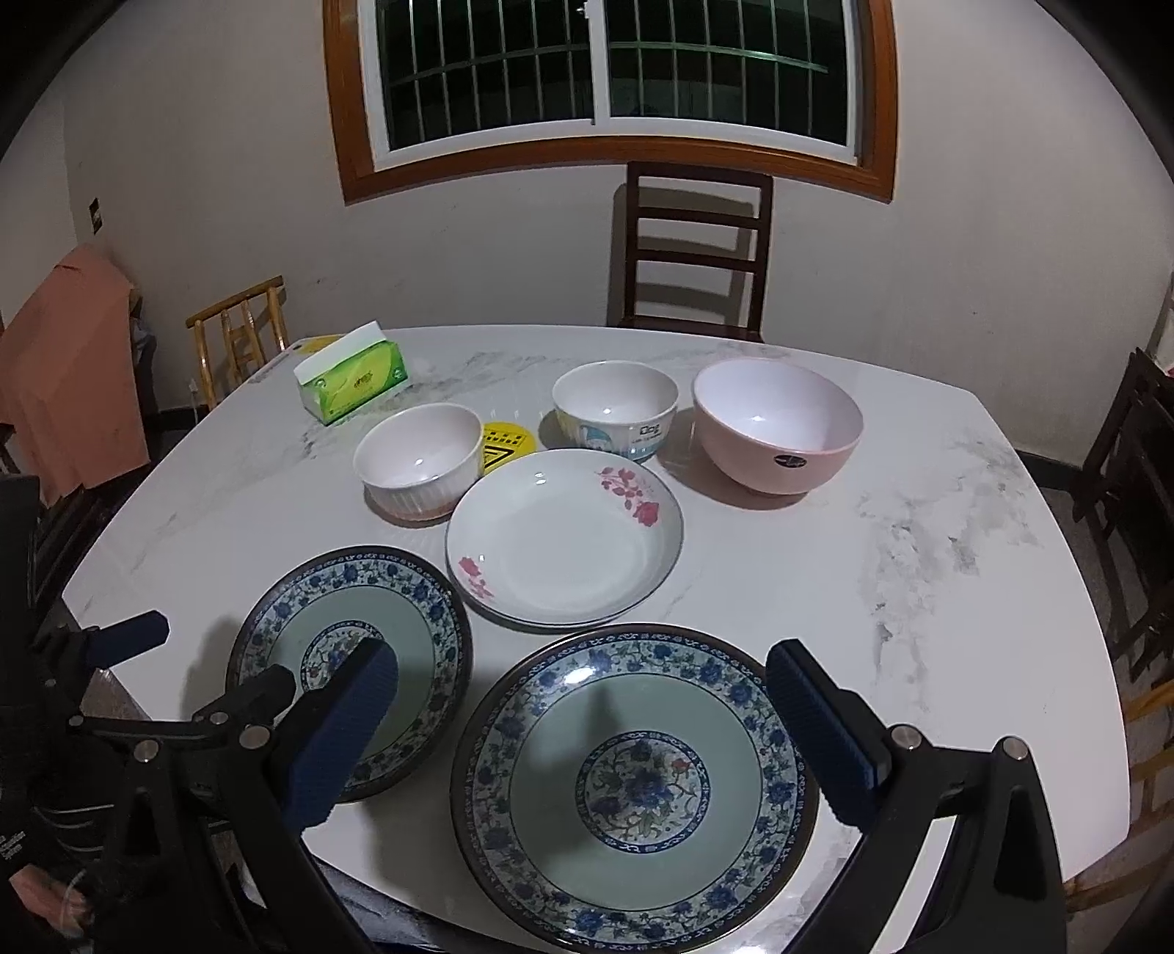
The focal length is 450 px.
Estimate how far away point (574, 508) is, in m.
0.371
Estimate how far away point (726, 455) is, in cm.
33.1
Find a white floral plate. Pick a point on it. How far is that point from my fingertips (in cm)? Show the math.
Where the fingertips would meet: pixel (583, 632), depth: about 12.9 cm
White floral plate: pixel (566, 539), depth: about 35.0 cm
Ahead = object depth - fingertip depth = 35.0 - 12.9 = 22.1 cm
Right of the fingertips: about -1.2 cm
Down from the fingertips: about -1.2 cm
Total distance = sqrt(ahead^2 + right^2 + down^2) = sqrt(22.1^2 + (-1.2)^2 + (-1.2)^2) = 22.2 cm
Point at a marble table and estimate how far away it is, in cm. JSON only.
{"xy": [954, 550], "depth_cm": 31.0}
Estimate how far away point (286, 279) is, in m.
1.187
